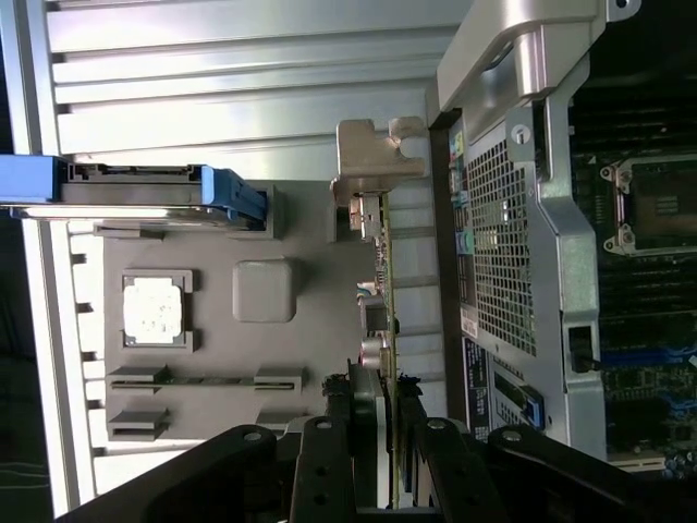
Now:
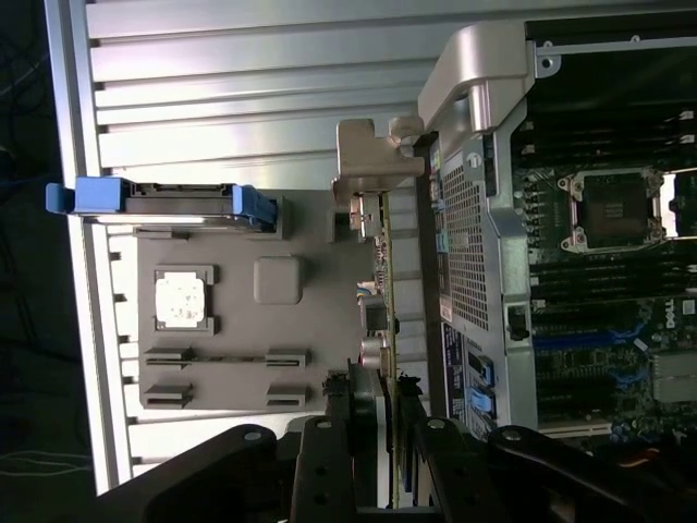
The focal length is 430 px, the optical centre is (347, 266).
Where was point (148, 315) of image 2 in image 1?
[115, 329]
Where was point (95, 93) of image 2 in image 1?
[53, 66]
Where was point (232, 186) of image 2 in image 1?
[202, 168]
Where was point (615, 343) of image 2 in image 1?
[669, 362]
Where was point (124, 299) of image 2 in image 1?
[90, 308]
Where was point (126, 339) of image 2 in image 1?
[92, 356]
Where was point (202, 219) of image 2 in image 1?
[164, 212]
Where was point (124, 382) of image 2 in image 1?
[89, 407]
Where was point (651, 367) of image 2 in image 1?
out of view
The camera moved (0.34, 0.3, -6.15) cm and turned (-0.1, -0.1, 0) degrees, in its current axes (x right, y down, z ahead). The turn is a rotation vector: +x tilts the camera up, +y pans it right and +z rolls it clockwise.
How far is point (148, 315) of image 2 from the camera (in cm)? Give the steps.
Same point in image 1: (115, 329)
Lens distortion: small
Without the rotation = (115, 329) rotated by (0.1, 0.1, 0) degrees = (116, 328)
Shift in x = 116 - 148 = -32 px
Pixels from centre = 116 - 347 = -231 px
Depth = (focal length * move right - pixels from centre * move ahead) / shift = (430 * 0.34 - (-231) * (-6.15)) / (-32) = (146.2 - 1420.65) / (-32) = -1274.45 / (-32) = 39.8 cm
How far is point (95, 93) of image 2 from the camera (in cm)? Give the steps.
Same point in image 1: (53, 66)
Lens distortion: small
Without the rotation = (53, 66) rotated by (0.1, 0.1, 0) degrees = (54, 65)
Shift in x = 54 - 95 = -41 px
Pixels from centre = 54 - 347 = -293 px
Depth = (focal length * move right - pixels from centre * move ahead) / shift = (430 * 0.34 - (-293) * (-6.15)) / (-41) = (146.2 - 1801.95) / (-41) = -1655.75 / (-41) = 40.4 cm
